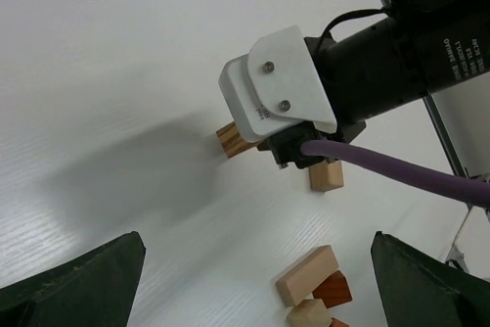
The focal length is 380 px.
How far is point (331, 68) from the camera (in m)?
0.244
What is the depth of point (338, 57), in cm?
24.1
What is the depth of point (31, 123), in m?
0.277
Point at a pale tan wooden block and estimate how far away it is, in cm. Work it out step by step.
Pixel: (320, 262)
Edges: (297, 263), (317, 285)
Apparent span = √((317 − 297)² + (285 − 263)²) = 30 px
Physical span ≈ 3.3 cm
Depth = focal length × physical span / apparent span = 380 × 3.3 / 30 = 41.8 cm
